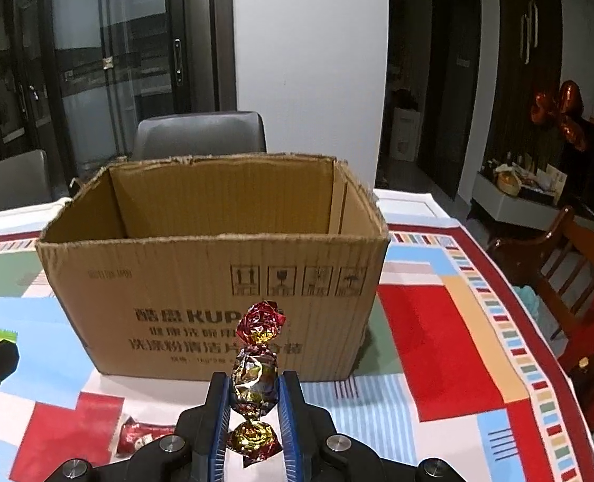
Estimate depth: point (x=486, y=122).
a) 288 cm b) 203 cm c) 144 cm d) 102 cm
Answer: b
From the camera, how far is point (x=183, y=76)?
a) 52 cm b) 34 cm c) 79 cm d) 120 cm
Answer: d
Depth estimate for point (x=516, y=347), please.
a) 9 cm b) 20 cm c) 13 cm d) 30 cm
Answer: d
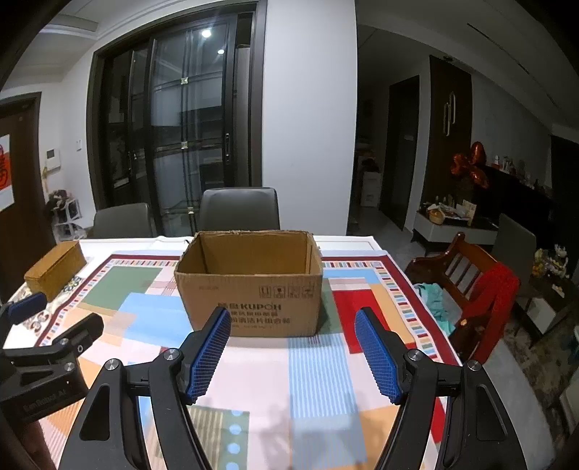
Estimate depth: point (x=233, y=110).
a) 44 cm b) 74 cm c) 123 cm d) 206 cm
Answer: c
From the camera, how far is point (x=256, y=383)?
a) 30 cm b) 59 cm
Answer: a
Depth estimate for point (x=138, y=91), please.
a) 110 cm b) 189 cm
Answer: a
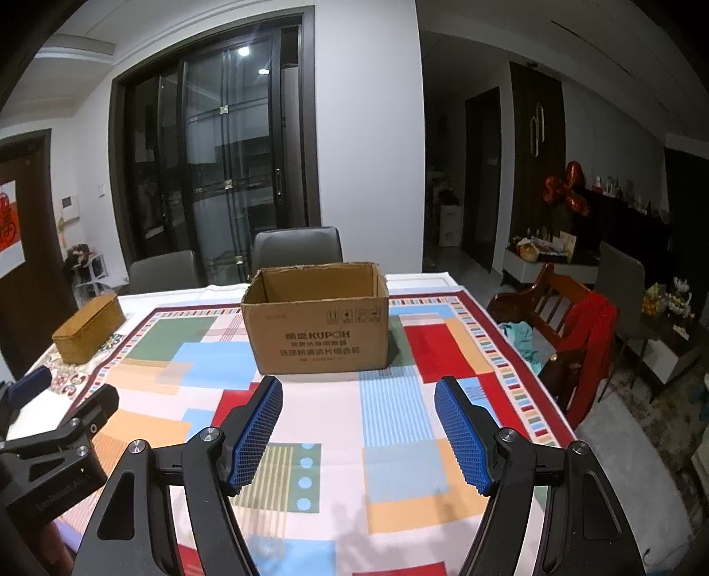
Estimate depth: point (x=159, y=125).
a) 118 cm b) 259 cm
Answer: a
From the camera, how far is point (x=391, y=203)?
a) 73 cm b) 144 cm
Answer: b
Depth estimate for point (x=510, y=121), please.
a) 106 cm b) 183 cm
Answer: b
